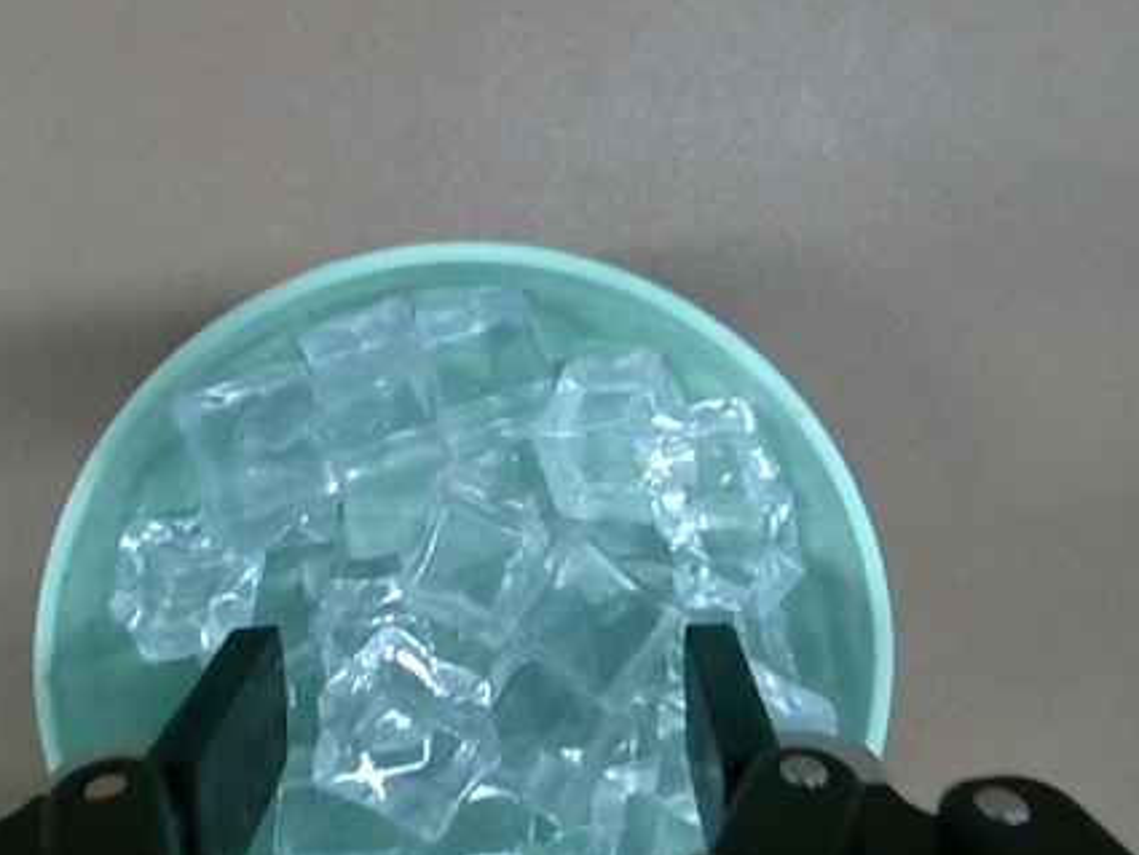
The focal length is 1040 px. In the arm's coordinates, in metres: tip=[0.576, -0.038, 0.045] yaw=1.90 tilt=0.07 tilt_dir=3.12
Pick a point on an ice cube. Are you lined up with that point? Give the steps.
Ice cube: at (588, 430)
Going straight down, the gripper lands at: (484, 635)
Offset right in the picture ≈ 0.019 m
Offset up in the picture ≈ 0.036 m
Picture right, in the arm's axes = (cos(yaw), sin(yaw)) = (cos(1.90), sin(1.90)) = (-0.323, 0.946)
Picture up, in the arm's axes = (-sin(yaw), cos(yaw)) = (-0.946, -0.323)
Move = offset right * picture right + offset up * picture up = 0.019 * (-0.323, 0.946) + 0.036 * (-0.946, -0.323) = (-0.040, 0.006) m
Goal = tip + move = (0.576, -0.038) + (-0.040, 0.006) = (0.536, -0.032) m
Length of the move = sqrt((-0.040)^2 + 0.006^2) = 0.040 m
Lined up (within 0.02 m)? 0.040 >= 0.02, so no
